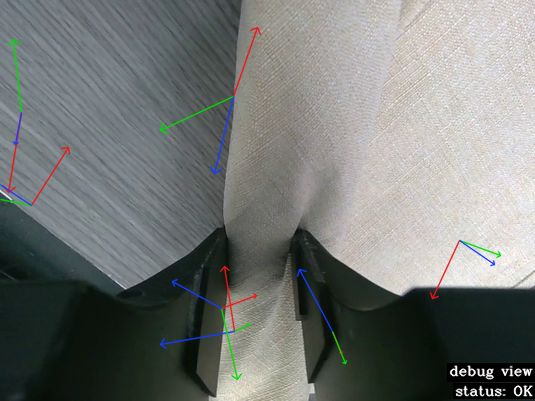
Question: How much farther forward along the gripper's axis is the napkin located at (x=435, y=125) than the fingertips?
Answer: 0.04 m

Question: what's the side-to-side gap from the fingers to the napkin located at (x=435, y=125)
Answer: 0.08 m to the right

